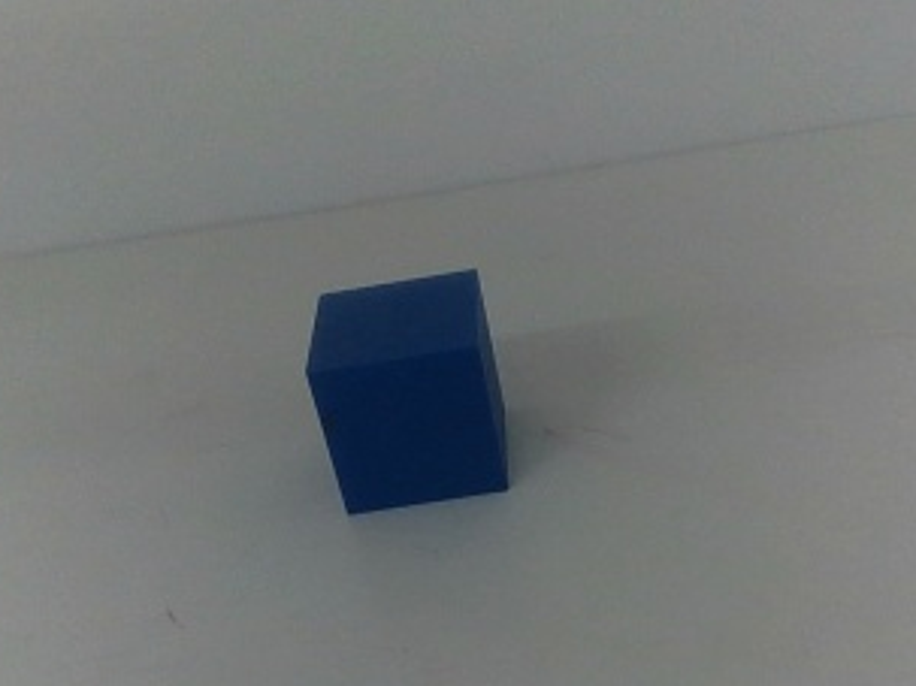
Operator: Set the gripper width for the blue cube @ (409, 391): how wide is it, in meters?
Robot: About 0.054 m across.
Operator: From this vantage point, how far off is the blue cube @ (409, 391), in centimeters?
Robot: It's roughly 39.8 cm from the lens.
